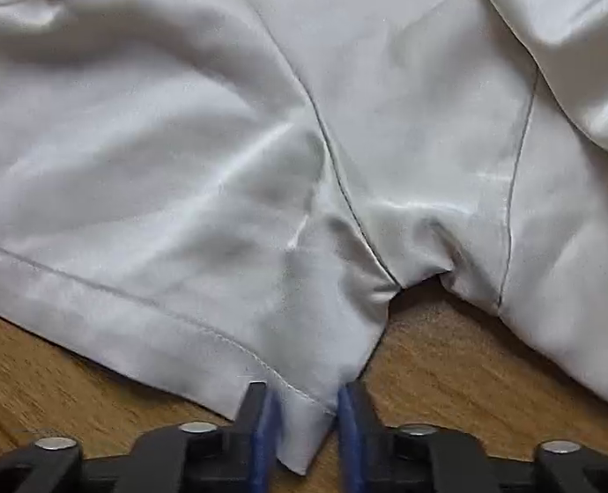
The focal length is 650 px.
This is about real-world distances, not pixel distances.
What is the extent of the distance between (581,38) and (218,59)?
105 mm

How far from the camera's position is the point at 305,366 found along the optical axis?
0.171 meters

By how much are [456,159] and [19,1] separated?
0.154 m

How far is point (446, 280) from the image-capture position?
175 mm

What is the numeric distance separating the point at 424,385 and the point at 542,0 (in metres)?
0.114

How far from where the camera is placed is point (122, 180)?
0.619 ft

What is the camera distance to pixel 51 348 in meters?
0.186

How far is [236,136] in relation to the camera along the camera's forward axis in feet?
0.612

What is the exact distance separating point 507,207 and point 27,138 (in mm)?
149

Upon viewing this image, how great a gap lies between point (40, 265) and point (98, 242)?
2.1cm

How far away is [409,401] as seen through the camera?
0.555ft

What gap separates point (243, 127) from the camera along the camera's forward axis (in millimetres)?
187

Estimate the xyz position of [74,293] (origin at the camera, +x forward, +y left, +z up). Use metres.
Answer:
(0.185, 0.067, -0.014)

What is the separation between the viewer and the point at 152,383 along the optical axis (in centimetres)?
17.7

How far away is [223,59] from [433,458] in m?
0.139

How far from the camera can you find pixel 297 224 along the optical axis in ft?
0.595

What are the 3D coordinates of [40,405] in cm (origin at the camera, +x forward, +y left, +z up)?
(18.2, 7.9, -4.7)

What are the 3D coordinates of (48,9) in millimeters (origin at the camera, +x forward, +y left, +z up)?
(197, 85, 79)
